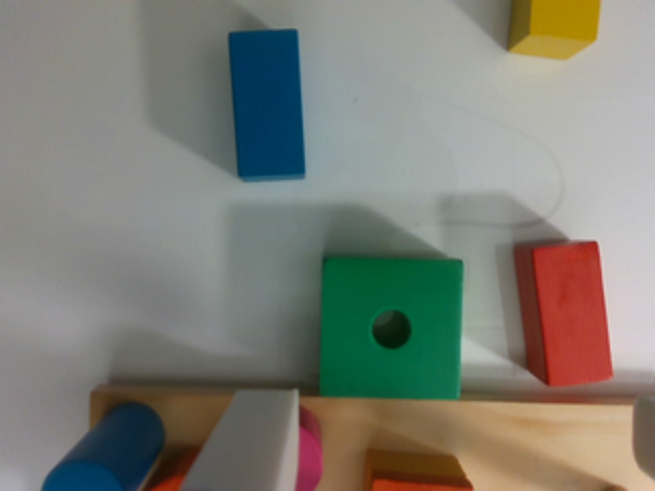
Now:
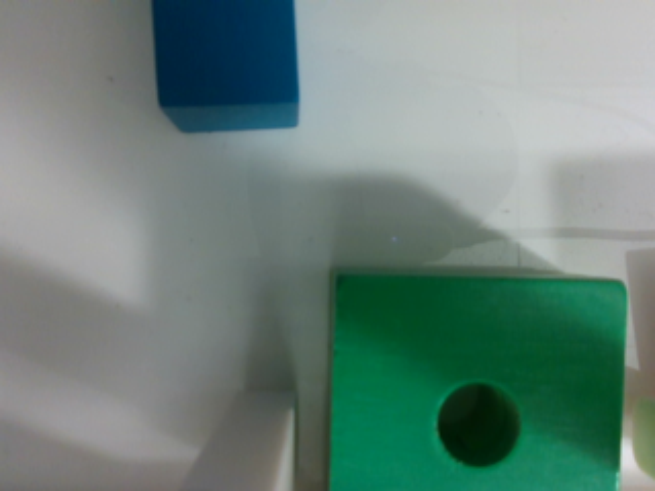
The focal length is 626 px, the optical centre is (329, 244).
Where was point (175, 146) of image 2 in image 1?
[240, 189]
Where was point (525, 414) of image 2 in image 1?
[414, 324]
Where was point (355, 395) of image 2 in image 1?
[332, 315]
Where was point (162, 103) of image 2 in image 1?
[239, 174]
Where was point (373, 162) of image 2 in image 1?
[346, 197]
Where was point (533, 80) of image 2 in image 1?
[432, 153]
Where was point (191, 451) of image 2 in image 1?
[249, 349]
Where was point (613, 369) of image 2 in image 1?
[456, 302]
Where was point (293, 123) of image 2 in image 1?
[303, 178]
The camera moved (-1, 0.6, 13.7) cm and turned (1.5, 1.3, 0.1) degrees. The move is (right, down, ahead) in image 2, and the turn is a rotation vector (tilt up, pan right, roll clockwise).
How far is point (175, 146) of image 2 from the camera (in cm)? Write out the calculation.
Match in image 1: (240, 189)
Lens distortion: small
Corrected for the turn = (240, 189) rotated by (-1.5, -1.3, -0.1) degrees = (226, 205)
Parallax in y = 205 - 146 = 59 px
Pixels from centre = 205 - 244 = -39 px
Depth = (focal length × move down - pixels from centre × move ahead) / parallax = (626 × 0.6 - (-39) × 13.7) / 59 = (375.6 - (-534.3)) / 59 = 909.9 / 59 = 15.4 cm
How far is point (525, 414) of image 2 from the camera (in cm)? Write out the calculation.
Match in image 1: (414, 324)
Lens distortion: small
Corrected for the turn = (414, 324) rotated by (-1.5, -1.3, -0.1) degrees = (400, 340)
Parallax in x = 400 - 525 = -125 px
Pixels from centre = 400 - 329 = 71 px
Depth = (focal length × move right - pixels from centre × move ahead) / parallax = (626 × (-1) - 71 × 13.7) / (-125) = (-626 - 972.7) / (-125) = -1598.7 / (-125) = 12.8 cm
